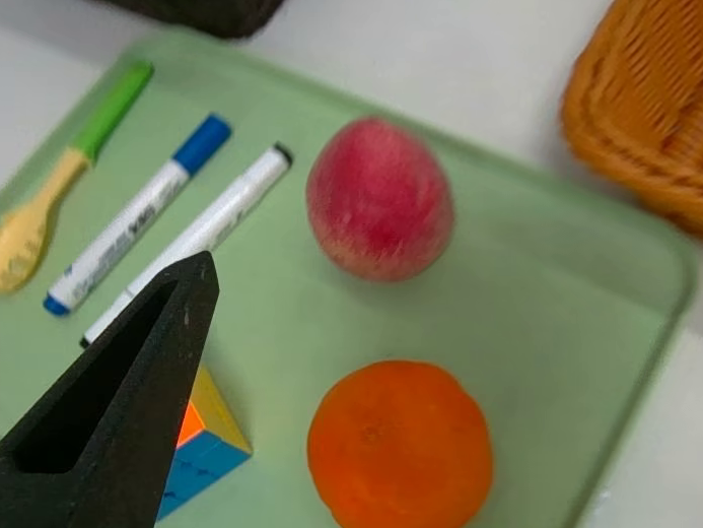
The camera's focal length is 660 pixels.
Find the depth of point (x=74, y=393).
9.3 cm

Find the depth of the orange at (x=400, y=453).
24.0 cm

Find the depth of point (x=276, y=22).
45.7 cm

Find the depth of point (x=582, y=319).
31.8 cm

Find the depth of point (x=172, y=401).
10.6 cm

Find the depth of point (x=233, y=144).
40.7 cm

